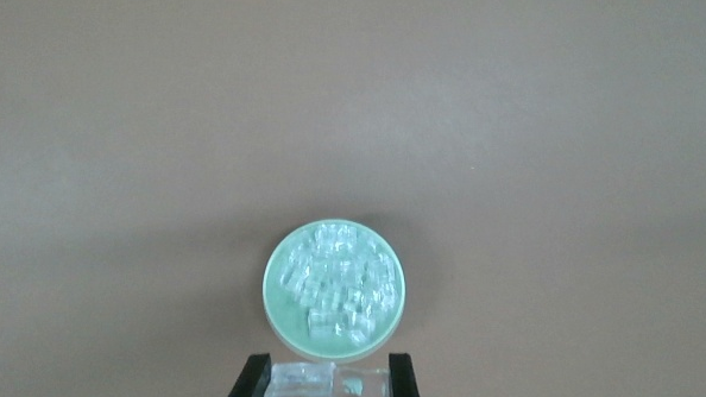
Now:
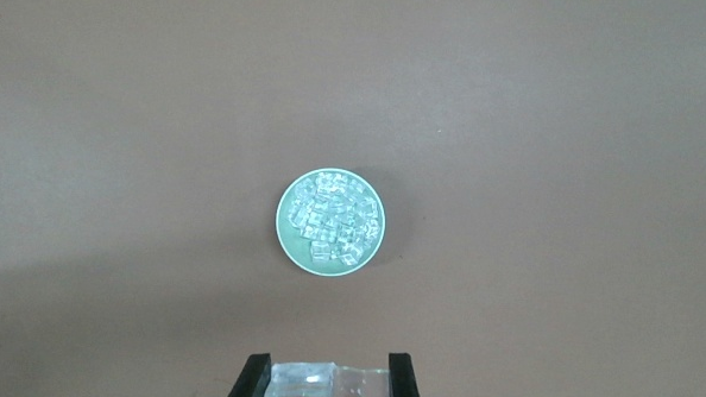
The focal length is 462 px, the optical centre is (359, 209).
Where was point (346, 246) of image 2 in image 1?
[354, 317]
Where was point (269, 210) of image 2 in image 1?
[255, 267]
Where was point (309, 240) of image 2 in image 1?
[306, 308]
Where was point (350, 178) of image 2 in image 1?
[358, 231]
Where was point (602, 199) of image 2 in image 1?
[677, 254]
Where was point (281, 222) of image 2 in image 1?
[270, 285]
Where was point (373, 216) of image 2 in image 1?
[389, 279]
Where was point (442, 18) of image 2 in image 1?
[478, 25]
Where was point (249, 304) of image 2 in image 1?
[229, 384]
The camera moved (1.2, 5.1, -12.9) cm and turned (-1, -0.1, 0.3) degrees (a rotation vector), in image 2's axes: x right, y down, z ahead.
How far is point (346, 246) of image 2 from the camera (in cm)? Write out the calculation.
Match in image 1: (354, 317)
Lens distortion: small
With the camera's turn undone = (354, 317) rotated by (1, 0.1, -0.3) degrees = (355, 309)
Shift in y = 309 - 246 = 63 px
Pixels from centre = 309 - 209 = 100 px
Depth = (focal length * move down - pixels from centre * move ahead) / shift = (462 * 5.1 - 100 * (-12.9)) / 63 = (2356.2 - (-1290)) / 63 = 3646.2 / 63 = 57.9 cm
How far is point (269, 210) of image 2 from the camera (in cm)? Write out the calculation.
Match in image 1: (255, 267)
Lens distortion: small
With the camera's turn undone = (255, 267) rotated by (1, 0.1, -0.3) degrees = (256, 259)
Shift in y = 259 - 210 = 49 px
Pixels from centre = 259 - 209 = 50 px
Depth = (focal length * move down - pixels from centre * move ahead) / shift = (462 * 5.1 - 50 * (-12.9)) / 49 = (2356.2 - (-645)) / 49 = 3001.2 / 49 = 61.2 cm
